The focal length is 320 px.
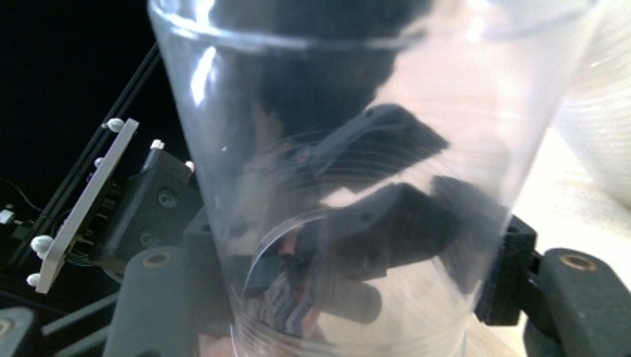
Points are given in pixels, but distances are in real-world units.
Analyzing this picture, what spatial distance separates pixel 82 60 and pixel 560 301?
1021 mm

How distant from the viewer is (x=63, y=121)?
78.8 cm

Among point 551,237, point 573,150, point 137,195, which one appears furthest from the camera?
point 551,237

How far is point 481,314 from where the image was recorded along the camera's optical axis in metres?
0.081

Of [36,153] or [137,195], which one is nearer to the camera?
[137,195]

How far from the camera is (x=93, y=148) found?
806mm

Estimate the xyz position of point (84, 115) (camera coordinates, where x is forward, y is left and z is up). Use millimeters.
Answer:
(808, 581, 158)

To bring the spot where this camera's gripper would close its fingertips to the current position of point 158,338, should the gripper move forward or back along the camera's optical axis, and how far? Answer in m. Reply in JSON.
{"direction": "back", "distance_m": 0.062}

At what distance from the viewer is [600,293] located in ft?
0.197

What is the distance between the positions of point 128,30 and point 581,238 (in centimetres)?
101.4

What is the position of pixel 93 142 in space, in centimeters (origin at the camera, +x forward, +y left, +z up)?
(81.0, 56.0, 9.1)

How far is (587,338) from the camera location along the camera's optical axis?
52 millimetres

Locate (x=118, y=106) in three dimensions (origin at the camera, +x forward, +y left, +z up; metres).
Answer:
(0.835, 0.511, 0.186)

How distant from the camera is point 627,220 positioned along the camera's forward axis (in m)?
0.176

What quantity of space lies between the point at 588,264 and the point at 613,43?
74mm

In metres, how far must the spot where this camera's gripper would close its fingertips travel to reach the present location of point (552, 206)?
0.178

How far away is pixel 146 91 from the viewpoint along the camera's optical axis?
86.8 centimetres

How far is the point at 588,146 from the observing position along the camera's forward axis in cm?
15.5

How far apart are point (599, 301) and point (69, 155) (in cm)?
99.2

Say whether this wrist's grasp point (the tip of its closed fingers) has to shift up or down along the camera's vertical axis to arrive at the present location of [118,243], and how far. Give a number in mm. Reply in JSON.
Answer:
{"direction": "down", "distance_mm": 21}

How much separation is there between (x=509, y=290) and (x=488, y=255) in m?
0.011

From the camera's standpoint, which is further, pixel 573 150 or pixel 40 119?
pixel 40 119

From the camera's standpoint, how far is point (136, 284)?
61 millimetres

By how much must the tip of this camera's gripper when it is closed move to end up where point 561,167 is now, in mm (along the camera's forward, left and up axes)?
(107, -160, 14)

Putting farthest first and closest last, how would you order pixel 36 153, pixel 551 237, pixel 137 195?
pixel 36 153 → pixel 551 237 → pixel 137 195

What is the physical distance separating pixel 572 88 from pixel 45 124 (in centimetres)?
99.2
